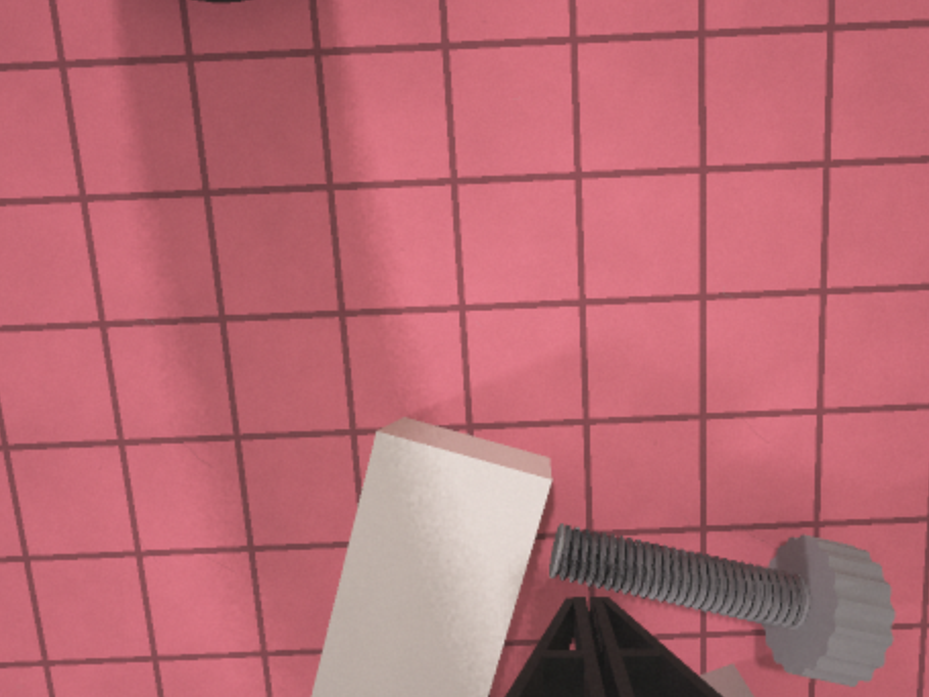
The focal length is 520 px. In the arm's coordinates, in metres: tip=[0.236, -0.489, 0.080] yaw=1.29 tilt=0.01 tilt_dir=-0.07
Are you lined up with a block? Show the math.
Block: pixel (421, 610)
Spot straight below the gripper: (565, 496)
Offset right in the image ≈ -0.051 m
Offset up in the image ≈ -0.028 m
Image right, in the arm's axes = (cos(yaw), sin(yaw)) = (cos(1.29), sin(1.29)) = (0.277, 0.961)
Image up, in the arm's axes = (-sin(yaw), cos(yaw)) = (-0.961, 0.277)
Move = offset right × image right + offset up × image up = -0.051 × (0.277, 0.961) + (-0.028) × (-0.961, 0.277) = (0.013, -0.057) m
Goal = tip + move = (0.236, -0.489) + (0.013, -0.057) = (0.249, -0.546) m
Length of the move = √(0.013² + (-0.057)²) = 0.058 m
Lined up (within 0.02 m)? 0.058 ≥ 0.02, so no
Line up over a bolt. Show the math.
Bolt: pixel (807, 599)
Spot straight below the gripper: (565, 496)
Offset right in the image ≈ 0.080 m
Offset up in the image ≈ -0.028 m
Image right, in the arm's axes = (cos(yaw), sin(yaw)) = (cos(1.29), sin(1.29)) = (0.277, 0.961)
Image up, in the arm's axes = (-sin(yaw), cos(yaw)) = (-0.961, 0.277)
Move = offset right × image right + offset up × image up = 0.080 × (0.277, 0.961) + (-0.028) × (-0.961, 0.277) = (0.049, 0.069) m
Goal = tip + move = (0.236, -0.489) + (0.049, 0.069) = (0.285, -0.420) m
Length of the move = √(0.049² + 0.069²) = 0.085 m
Lined up to begin with (within 0.02 m)? 0.085 ≥ 0.02, so no
